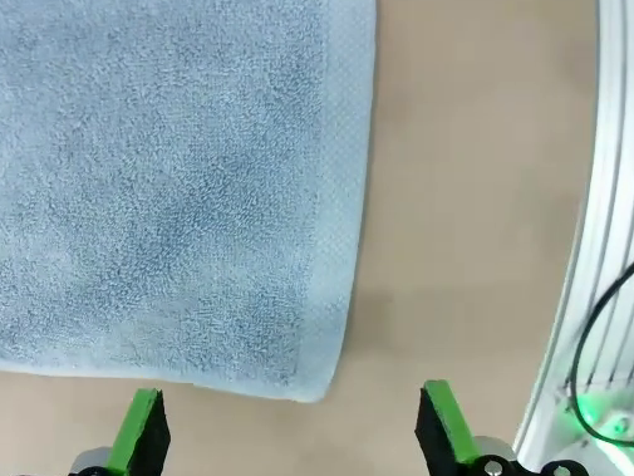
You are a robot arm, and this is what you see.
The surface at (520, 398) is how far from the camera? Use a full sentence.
The range from the camera to the surface at (520, 398) is 7.7in.

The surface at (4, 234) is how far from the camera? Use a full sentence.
The range from the camera to the surface at (4, 234) is 6.3in.

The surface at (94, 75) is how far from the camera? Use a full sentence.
The range from the camera to the surface at (94, 75) is 5.7in.

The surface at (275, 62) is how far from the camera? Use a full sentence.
The range from the camera to the surface at (275, 62) is 5.9in.

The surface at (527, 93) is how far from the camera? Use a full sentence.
The range from the camera to the surface at (527, 93) is 6.1in.

